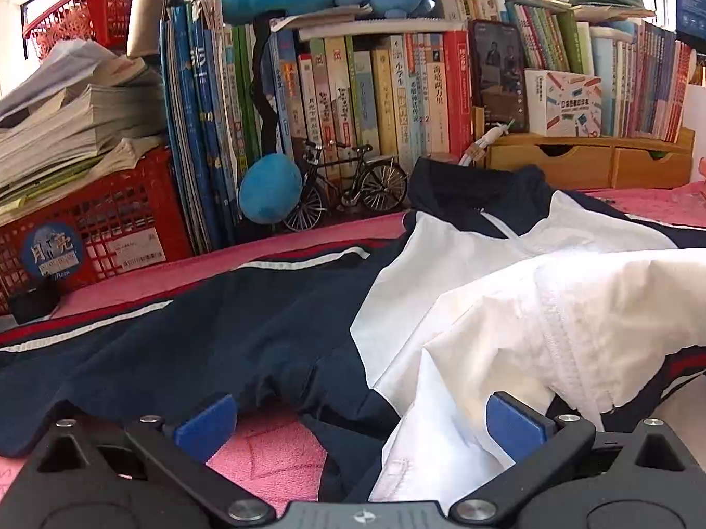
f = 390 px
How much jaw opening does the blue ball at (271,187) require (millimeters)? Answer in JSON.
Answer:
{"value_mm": 75}
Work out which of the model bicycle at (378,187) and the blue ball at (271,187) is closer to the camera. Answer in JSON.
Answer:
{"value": "blue ball"}
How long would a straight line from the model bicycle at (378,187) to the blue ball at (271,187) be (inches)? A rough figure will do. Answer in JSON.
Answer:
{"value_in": 6}
